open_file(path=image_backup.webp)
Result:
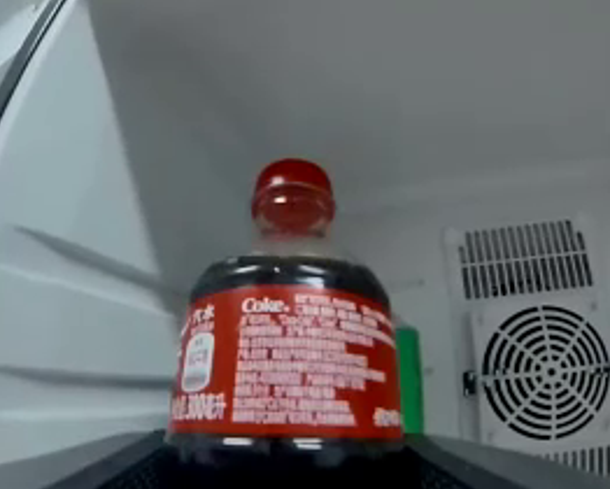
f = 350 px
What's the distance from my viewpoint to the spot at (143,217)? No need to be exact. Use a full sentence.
The range from the camera to the spot at (143,217) is 5in.

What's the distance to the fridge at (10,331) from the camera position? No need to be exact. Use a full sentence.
Looking through the camera, the fridge at (10,331) is about 3in away.

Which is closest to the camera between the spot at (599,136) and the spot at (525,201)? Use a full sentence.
Of the two, the spot at (599,136) and the spot at (525,201), the one nearest the camera is the spot at (599,136).

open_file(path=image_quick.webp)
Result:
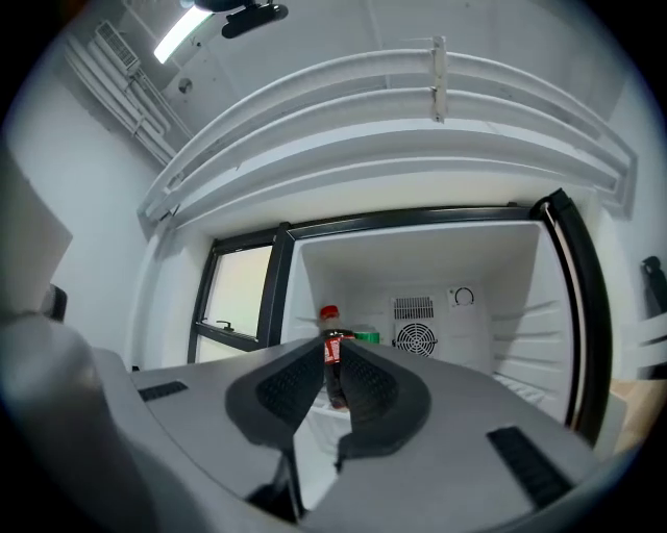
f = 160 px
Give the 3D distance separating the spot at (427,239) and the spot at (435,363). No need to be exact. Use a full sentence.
The estimated distance from the spot at (435,363) to the spot at (427,239) is 7in.

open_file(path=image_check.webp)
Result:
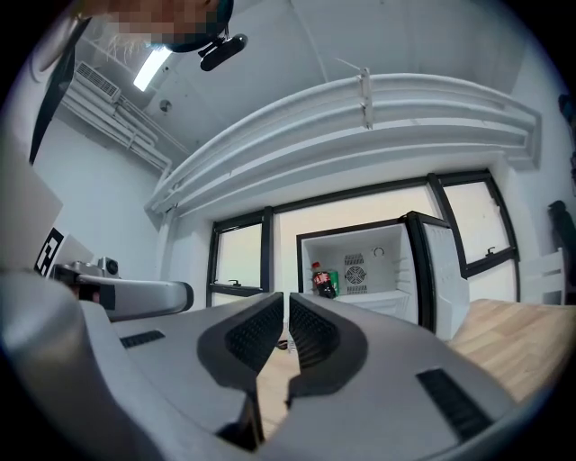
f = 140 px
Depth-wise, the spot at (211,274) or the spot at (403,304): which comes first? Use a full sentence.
Between the spot at (403,304) and the spot at (211,274), the nearer to the camera turns out to be the spot at (403,304).

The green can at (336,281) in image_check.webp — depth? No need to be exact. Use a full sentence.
The estimated depth of the green can at (336,281) in image_check.webp from the camera is 21in.

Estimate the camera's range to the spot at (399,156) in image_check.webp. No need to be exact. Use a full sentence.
The distance from the camera to the spot at (399,156) in image_check.webp is 32in.

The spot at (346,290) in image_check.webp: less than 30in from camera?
yes

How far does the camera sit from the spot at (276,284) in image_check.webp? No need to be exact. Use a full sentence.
Measured from the camera, the spot at (276,284) in image_check.webp is 49in away.

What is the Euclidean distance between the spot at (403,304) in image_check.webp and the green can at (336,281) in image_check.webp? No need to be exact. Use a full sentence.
As the crow flies, the spot at (403,304) in image_check.webp to the green can at (336,281) in image_check.webp is 11in.

